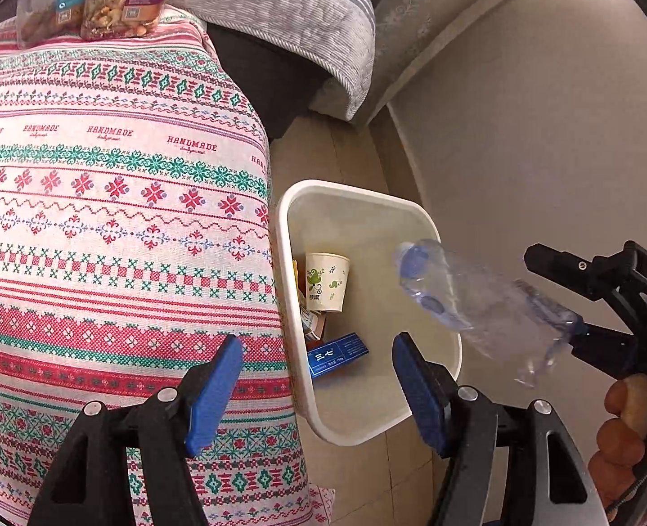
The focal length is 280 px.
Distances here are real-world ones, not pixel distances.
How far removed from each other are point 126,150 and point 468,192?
63.8cm

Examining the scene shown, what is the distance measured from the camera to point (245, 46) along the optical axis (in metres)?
0.291

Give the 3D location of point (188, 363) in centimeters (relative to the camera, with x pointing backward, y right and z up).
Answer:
(-14.8, -8.3, -6.1)

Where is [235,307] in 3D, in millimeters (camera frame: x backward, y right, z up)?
(-173, -57, -29)

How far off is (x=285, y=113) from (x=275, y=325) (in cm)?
42.0

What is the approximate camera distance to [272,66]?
13.33 inches

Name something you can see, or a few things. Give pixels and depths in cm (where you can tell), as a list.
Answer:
- white trash bin (368,196): 27.4 cm
- paper cup (324,280): 38.9 cm
- crumpled clear plastic bottle (475,305)
- blue box (337,354): 38.9 cm

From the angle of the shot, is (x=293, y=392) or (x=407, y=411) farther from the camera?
(x=407, y=411)

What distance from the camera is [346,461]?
45.8 centimetres

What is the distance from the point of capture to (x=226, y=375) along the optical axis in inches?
3.60

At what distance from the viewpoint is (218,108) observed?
0.208 meters

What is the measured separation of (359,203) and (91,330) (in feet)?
0.850

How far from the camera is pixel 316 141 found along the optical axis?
64.8cm

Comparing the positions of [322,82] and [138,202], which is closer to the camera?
[138,202]

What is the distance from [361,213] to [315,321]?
0.608 feet

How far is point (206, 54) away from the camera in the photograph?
194mm

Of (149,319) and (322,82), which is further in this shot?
(322,82)

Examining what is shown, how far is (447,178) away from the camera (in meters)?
0.611
